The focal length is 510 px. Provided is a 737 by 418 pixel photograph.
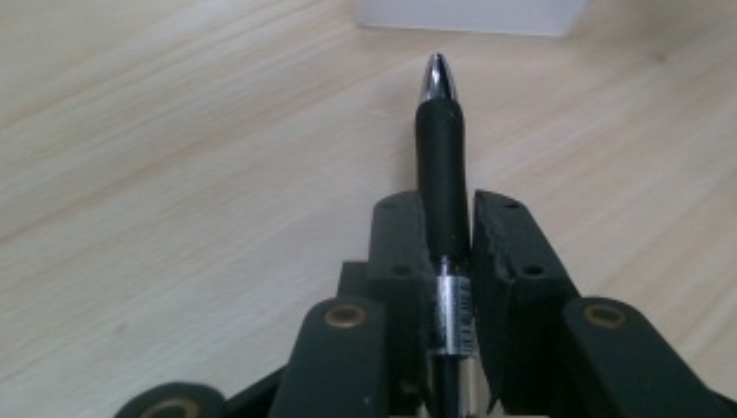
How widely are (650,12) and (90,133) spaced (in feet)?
0.60

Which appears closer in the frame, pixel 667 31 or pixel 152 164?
pixel 152 164

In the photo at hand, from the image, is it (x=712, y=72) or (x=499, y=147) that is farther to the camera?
(x=712, y=72)

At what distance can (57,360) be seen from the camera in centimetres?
10.6

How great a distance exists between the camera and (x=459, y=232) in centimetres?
9.8

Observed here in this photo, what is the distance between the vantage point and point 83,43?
0.459 feet

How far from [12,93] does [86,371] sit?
0.242 ft

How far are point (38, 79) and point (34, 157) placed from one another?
0.02 metres

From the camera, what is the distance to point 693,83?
16.4 centimetres

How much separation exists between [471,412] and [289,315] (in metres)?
0.05

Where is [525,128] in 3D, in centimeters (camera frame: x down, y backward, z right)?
(-2.3, -14.6, 4.6)

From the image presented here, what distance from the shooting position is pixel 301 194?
0.13 meters

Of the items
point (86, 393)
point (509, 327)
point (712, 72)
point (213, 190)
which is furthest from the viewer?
point (712, 72)

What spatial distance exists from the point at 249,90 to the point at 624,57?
0.398 ft

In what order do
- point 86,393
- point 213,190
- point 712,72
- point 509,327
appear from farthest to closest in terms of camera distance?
point 712,72, point 213,190, point 86,393, point 509,327

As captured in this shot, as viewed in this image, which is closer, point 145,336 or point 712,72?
point 145,336

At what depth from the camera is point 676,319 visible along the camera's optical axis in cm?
12.5

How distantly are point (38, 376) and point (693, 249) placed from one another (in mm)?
158

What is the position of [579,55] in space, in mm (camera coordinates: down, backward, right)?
(-50, -162, 69)

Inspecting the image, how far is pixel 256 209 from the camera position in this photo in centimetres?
12.5

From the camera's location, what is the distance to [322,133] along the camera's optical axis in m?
0.14

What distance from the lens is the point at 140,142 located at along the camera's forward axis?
0.13 m

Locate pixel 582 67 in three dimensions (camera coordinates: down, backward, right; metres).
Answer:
(-0.046, -0.160, 0.069)
